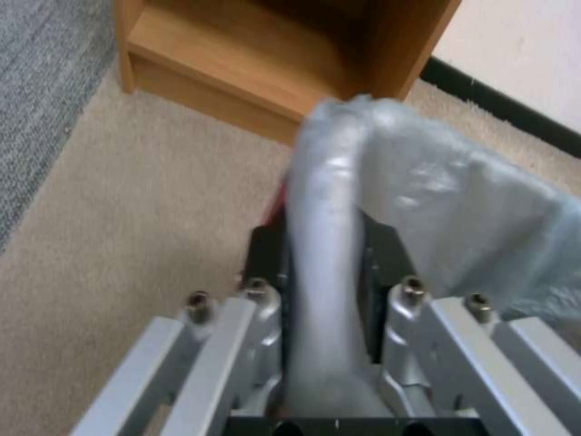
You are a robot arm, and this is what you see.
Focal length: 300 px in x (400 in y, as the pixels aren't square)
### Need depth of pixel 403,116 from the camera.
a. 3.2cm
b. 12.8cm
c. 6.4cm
b. 12.8cm

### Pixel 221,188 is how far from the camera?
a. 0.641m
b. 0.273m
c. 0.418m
c. 0.418m

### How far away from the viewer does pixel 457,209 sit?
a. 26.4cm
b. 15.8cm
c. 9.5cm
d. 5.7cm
b. 15.8cm

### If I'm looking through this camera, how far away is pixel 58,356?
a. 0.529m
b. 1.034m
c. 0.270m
c. 0.270m

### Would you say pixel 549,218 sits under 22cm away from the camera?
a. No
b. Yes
b. Yes

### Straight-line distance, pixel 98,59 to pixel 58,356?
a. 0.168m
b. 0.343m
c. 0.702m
b. 0.343m

